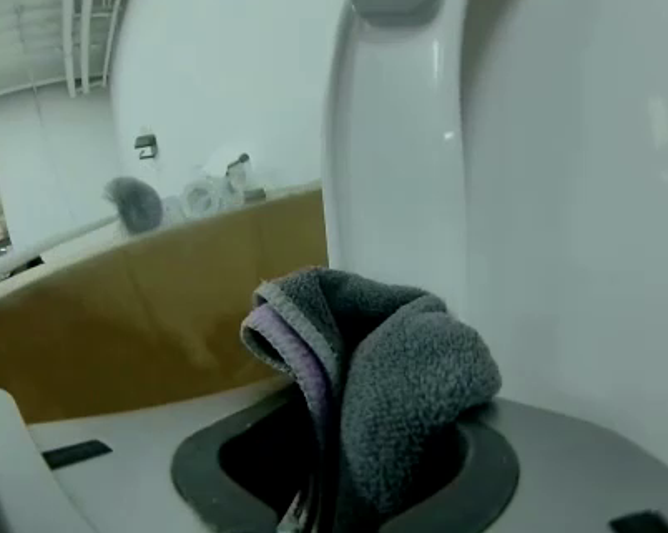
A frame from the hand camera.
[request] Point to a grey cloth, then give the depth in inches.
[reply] (386, 379), 2.7 inches
